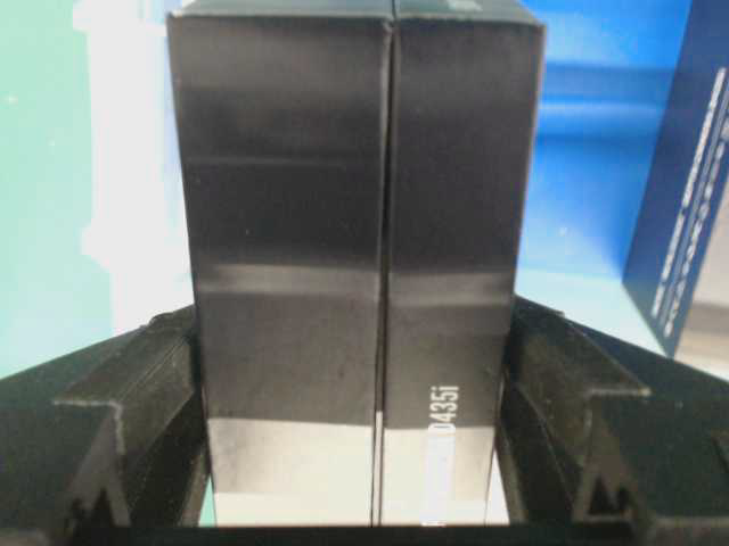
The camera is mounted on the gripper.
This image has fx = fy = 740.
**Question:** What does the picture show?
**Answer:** A glossy dark box with white lettering sits between two black gripper fingers, with blue, white and green surfaces behind it.

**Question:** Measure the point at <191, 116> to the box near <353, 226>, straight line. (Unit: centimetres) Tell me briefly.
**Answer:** Straight line: 2.7 centimeters.

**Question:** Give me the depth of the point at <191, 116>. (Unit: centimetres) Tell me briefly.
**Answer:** 9.9 centimeters from the camera.

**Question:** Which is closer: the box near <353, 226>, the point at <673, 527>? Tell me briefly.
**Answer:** The point at <673, 527>, it seems.

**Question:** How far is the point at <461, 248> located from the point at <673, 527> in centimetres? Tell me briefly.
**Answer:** roughly 4.8 centimeters

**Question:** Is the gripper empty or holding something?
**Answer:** The gripper is holding something between its fingers.

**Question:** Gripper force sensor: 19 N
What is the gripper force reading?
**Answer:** The gripper force reading is 19 N.

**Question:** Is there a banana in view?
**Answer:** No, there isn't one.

